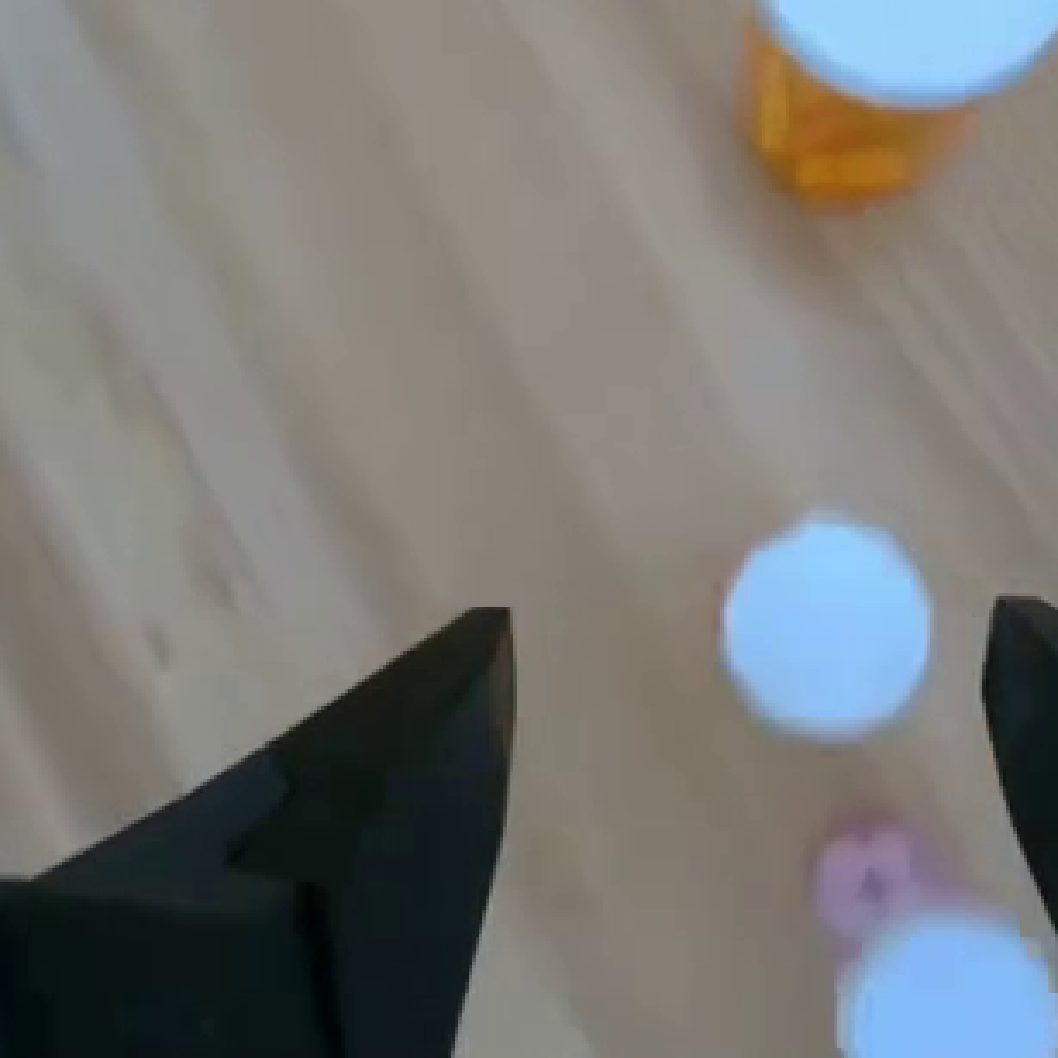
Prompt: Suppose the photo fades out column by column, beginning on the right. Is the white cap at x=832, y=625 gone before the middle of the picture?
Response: Yes

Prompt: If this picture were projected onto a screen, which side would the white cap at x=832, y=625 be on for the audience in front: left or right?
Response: Right

